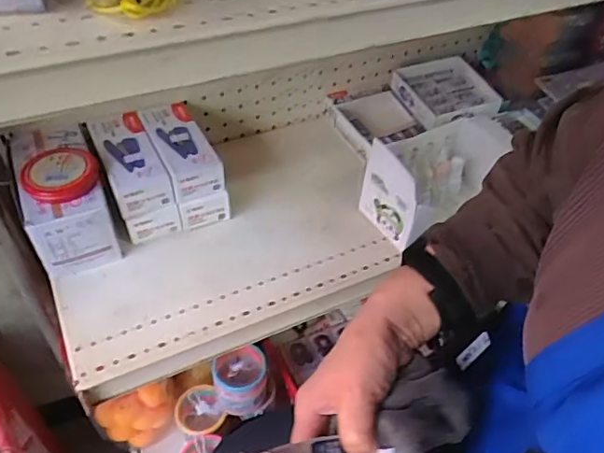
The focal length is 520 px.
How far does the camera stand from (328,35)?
34.3cm

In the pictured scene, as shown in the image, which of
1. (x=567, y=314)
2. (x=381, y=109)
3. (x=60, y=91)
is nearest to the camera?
(x=567, y=314)

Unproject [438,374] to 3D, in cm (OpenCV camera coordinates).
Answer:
(9.7, 10.5, 36.5)

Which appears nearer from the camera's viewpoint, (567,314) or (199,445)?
(567,314)

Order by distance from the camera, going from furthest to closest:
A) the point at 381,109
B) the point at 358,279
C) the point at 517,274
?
the point at 381,109 → the point at 358,279 → the point at 517,274

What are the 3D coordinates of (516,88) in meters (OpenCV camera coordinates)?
(0.335, -0.215, 0.799)

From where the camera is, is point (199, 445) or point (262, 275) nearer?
point (262, 275)

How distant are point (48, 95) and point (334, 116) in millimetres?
523

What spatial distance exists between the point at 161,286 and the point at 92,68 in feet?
1.113

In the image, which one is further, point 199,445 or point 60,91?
point 199,445

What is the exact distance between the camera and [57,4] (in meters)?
0.332

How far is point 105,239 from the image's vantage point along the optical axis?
22.82 inches

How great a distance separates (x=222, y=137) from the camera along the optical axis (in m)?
0.768

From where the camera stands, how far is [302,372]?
93.8 centimetres

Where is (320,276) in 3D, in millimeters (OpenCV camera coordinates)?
(22, 57, 595)

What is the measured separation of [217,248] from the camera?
2.101 ft

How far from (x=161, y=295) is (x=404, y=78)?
450 millimetres

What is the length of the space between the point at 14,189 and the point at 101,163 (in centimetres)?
8.9

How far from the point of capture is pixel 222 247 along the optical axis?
642 millimetres

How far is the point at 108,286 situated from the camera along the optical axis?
1.899ft

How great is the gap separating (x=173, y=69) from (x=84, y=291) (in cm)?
34.0

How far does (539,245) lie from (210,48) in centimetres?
26.9

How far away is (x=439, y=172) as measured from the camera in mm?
627
